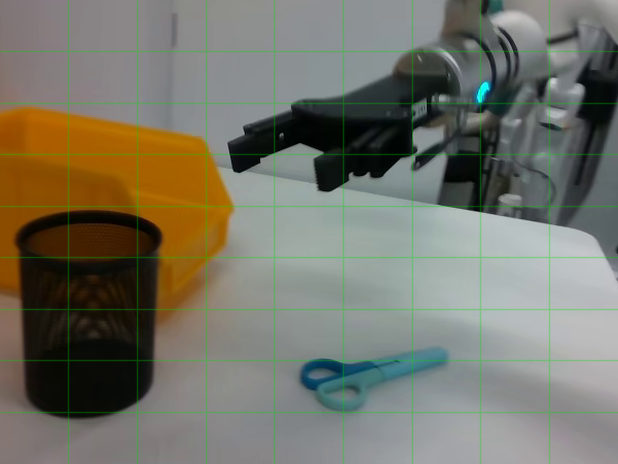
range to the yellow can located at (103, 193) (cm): 44.7
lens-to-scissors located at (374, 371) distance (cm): 44.2
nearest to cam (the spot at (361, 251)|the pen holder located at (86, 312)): pen holder located at (86, 312)
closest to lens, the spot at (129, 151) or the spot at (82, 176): spot at (82, 176)
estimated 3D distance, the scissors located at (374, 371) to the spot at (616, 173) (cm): 177.9
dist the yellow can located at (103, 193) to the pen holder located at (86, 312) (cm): 11.6
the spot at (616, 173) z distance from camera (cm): 195.4
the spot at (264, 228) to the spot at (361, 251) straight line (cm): 11.2
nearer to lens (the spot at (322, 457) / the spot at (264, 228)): spot at (322, 457)
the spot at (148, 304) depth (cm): 38.4
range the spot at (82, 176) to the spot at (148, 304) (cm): 12.1
